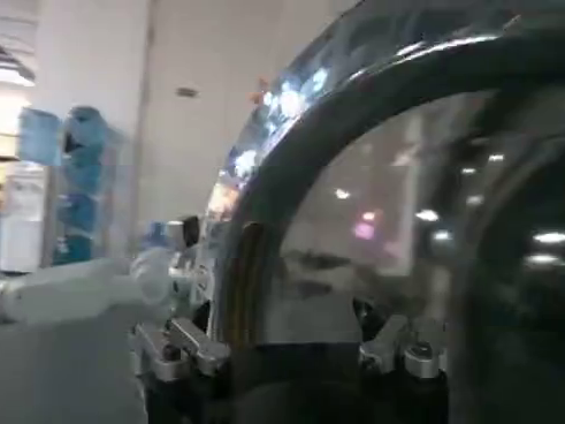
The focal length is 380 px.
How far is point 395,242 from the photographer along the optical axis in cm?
21.1

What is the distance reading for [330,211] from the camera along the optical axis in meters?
0.21

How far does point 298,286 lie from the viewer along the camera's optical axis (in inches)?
8.31

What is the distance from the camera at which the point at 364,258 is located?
211mm

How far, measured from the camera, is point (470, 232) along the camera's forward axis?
20.9 cm

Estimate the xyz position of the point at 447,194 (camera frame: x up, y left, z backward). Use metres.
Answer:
(0.009, -0.088, -0.207)

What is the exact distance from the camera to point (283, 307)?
8.34 inches

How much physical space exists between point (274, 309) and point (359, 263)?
0.05 m

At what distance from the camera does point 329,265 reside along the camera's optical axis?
21.1 centimetres

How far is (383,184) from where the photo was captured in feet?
0.67

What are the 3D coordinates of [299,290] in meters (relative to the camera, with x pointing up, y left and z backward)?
(-0.044, -0.009, -0.211)

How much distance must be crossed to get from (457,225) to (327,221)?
7.1 cm

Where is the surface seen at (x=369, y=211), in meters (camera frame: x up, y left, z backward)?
(0.000, -0.047, -0.207)

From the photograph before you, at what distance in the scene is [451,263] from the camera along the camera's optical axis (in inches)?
8.45

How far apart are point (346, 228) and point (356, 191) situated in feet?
0.07
